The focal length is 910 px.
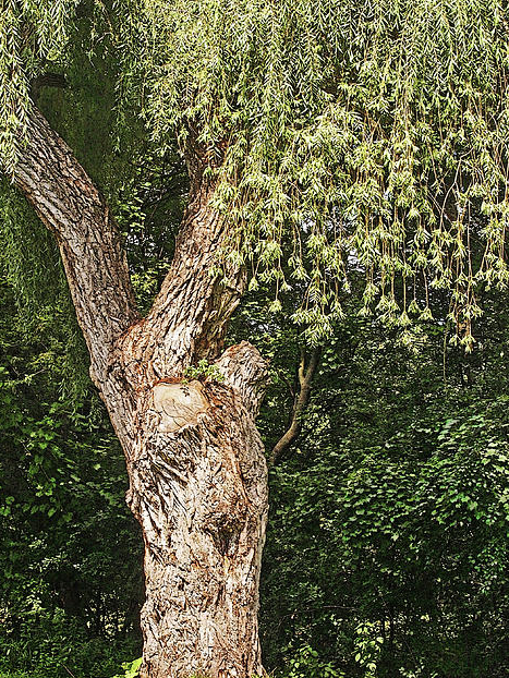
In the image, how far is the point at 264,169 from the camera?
6.92 metres

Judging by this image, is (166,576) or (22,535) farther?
(22,535)

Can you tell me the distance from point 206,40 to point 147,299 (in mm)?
5870

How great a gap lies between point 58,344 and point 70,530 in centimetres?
253

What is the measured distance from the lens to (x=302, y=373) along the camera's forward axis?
12.4 m

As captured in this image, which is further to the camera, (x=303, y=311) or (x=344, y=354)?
(x=344, y=354)

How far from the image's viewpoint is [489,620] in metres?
10.5

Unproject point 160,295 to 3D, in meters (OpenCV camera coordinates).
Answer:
(-0.82, -0.38, 8.08)

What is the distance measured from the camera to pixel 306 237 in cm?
886

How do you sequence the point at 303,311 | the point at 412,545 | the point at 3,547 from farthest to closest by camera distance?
1. the point at 3,547
2. the point at 412,545
3. the point at 303,311

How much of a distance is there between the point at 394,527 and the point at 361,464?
0.84m

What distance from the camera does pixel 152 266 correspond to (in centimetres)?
1311

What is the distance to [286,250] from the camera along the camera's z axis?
8598mm

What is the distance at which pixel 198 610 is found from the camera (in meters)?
7.07

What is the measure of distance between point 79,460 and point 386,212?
6.42 m

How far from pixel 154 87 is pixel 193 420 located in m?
2.69

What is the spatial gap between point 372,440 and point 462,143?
4.70 meters

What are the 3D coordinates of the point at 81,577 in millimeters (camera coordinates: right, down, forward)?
(-2226, 3057, 11595)

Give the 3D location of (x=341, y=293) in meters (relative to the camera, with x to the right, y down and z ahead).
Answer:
(1.15, -0.59, 12.06)

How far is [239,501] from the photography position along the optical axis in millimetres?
7343

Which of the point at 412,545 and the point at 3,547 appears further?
the point at 3,547

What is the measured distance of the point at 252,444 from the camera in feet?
25.5

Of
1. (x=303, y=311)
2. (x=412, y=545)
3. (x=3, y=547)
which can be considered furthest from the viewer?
(x=3, y=547)
